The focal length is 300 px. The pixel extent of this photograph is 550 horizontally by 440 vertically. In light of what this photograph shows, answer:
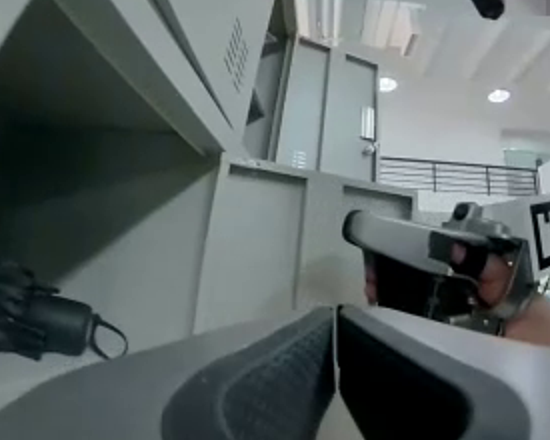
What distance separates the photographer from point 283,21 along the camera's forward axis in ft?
2.071

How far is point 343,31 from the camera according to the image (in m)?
3.815

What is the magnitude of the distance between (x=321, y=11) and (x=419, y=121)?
9.670ft

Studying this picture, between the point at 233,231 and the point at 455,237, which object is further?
the point at 233,231

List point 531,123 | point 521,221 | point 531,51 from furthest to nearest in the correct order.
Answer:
point 531,123
point 531,51
point 521,221

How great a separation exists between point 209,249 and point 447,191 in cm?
617.7

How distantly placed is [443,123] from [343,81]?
552.7 centimetres

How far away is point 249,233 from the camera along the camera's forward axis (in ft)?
1.096

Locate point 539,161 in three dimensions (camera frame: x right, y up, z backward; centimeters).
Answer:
(548.9, 106.9, -474.5)

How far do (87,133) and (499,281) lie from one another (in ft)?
1.581

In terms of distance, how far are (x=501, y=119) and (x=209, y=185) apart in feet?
21.211

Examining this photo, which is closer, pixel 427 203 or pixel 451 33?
pixel 451 33

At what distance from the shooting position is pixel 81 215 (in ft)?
1.183

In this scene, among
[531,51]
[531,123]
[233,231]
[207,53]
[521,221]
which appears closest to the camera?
[521,221]

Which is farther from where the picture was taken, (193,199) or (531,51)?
(531,51)

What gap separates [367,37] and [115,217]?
186.34 inches

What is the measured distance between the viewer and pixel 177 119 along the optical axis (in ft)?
0.821

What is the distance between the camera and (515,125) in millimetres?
4592

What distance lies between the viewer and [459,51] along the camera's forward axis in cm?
363.7

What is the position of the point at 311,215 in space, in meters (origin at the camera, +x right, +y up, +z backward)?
(0.040, 0.005, -0.344)

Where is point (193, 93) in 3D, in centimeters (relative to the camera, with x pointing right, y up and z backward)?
(-7.1, 10.3, -23.7)

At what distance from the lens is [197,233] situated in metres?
0.339

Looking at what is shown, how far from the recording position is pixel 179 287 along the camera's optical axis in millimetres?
334
